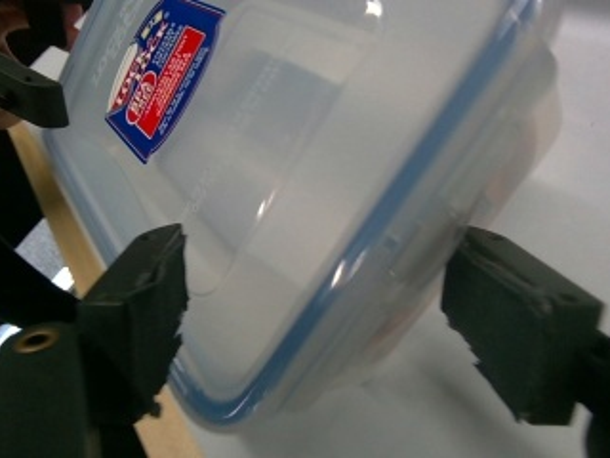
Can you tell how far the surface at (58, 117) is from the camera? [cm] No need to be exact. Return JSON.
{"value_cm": 17}

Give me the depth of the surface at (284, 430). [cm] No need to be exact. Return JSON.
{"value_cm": 15}

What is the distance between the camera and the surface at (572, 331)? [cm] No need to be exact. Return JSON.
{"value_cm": 7}

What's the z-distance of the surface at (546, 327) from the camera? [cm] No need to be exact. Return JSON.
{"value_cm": 7}

